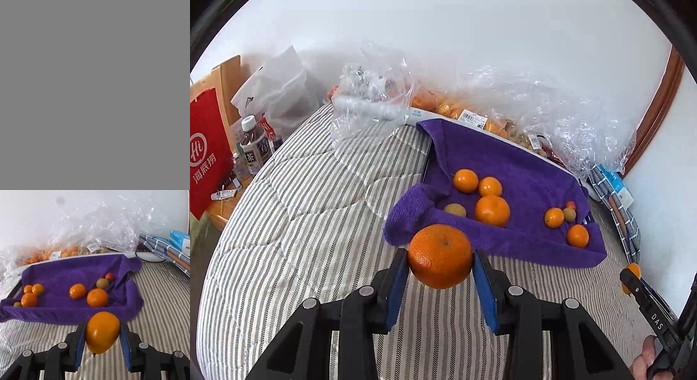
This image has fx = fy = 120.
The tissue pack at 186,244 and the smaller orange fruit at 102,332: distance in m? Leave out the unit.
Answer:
0.370
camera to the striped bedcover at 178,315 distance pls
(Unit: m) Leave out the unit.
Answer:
0.186
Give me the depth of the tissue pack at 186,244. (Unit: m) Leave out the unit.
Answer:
0.274
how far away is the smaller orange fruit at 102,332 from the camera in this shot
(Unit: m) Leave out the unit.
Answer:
0.097
